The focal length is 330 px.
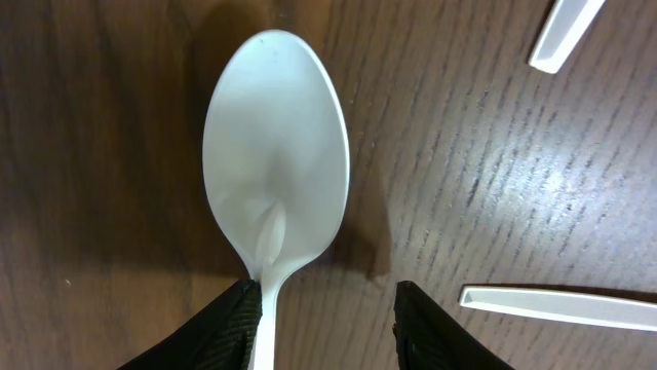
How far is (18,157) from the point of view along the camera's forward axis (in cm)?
9.0

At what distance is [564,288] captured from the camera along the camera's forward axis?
107 mm

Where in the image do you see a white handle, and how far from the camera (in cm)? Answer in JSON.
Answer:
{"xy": [554, 307], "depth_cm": 10.8}

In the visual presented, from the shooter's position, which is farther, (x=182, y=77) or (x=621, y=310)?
(x=621, y=310)

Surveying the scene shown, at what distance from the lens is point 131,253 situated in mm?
102

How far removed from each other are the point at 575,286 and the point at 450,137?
68mm

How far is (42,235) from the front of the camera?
9.9cm

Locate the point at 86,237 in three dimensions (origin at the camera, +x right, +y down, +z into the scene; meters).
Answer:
(-0.072, 0.016, 0.100)

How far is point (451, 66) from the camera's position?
8.2 centimetres

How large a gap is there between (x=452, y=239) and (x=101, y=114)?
10.4 centimetres

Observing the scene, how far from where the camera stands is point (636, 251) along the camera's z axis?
102 millimetres

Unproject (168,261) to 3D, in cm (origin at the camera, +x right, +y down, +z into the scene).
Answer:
(-4.9, 2.4, 10.3)

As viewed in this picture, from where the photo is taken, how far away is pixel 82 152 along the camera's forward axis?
0.090 metres

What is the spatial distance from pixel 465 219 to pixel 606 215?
42 mm

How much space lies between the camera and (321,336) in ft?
0.375

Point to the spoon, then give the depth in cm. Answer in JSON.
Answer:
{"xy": [275, 165], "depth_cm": 8.8}

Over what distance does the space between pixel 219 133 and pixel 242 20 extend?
0.091ft

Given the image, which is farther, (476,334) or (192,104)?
(476,334)
